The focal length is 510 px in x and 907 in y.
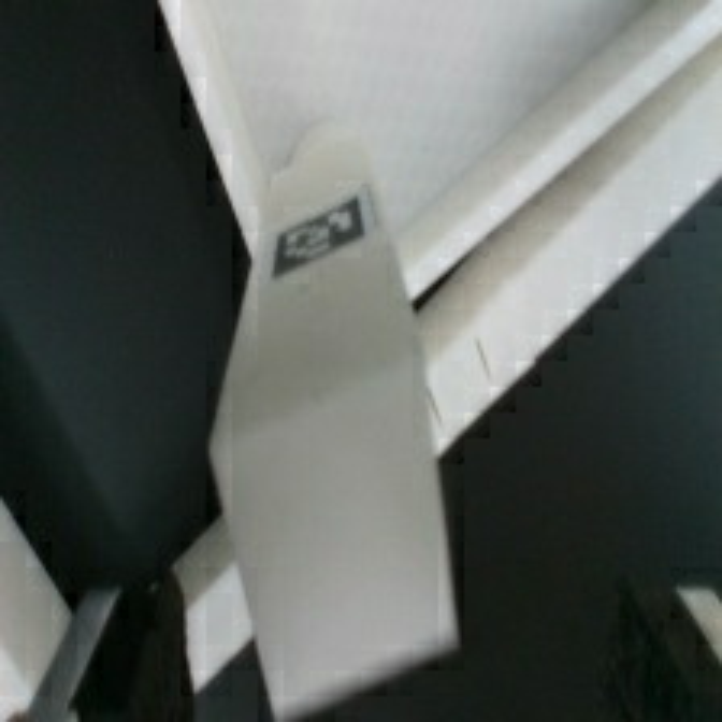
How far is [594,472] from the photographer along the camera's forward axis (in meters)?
0.233

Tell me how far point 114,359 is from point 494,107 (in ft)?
0.518

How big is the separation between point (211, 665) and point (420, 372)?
0.162 meters

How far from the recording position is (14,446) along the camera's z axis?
208 millimetres

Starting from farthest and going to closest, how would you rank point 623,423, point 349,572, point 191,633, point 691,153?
point 623,423 → point 191,633 → point 691,153 → point 349,572

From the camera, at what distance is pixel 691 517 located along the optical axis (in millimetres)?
244

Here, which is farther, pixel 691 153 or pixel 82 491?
pixel 82 491

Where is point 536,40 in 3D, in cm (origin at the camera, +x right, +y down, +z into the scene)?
(6.2, -6.5, 18.6)

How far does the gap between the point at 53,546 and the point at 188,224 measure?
0.340 ft

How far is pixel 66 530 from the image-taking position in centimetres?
21.8

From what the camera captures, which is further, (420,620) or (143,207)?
(143,207)

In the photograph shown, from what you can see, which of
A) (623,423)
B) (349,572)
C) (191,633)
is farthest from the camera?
(623,423)

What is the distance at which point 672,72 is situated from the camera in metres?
0.166

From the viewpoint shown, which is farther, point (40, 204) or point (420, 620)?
point (40, 204)

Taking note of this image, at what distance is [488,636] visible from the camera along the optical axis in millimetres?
250

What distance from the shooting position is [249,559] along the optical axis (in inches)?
2.92

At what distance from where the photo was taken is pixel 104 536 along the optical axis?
0.724 feet

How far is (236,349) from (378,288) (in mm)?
25

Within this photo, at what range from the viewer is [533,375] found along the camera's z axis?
0.219 m

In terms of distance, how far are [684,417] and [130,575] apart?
25.1cm

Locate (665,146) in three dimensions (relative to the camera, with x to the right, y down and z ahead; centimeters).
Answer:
(10.0, -3.9, 17.1)

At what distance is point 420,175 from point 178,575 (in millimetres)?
138

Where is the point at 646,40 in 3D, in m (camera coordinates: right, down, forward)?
(0.096, -0.061, 0.176)
